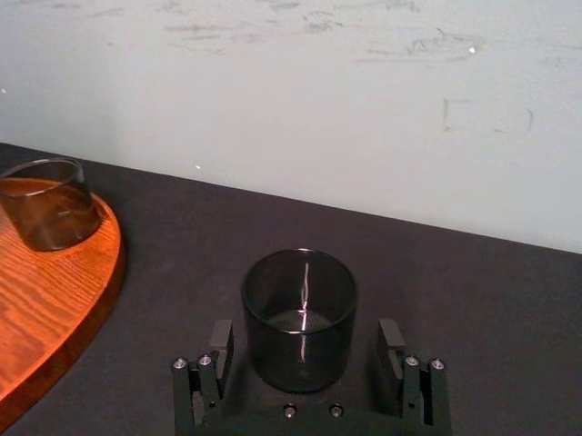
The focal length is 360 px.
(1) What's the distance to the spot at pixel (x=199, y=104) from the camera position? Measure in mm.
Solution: The depth is 385 millimeters.
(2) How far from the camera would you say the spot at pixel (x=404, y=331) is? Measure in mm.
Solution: About 249 millimeters from the camera.
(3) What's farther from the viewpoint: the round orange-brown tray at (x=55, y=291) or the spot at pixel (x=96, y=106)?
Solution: the spot at pixel (x=96, y=106)
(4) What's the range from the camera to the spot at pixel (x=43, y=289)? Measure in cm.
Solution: The spot at pixel (x=43, y=289) sits about 28.0 centimeters away.
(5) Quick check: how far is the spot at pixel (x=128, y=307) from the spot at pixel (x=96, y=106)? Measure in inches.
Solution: About 11.6 inches, straight-line.
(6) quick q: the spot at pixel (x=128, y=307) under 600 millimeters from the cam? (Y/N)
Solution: Y
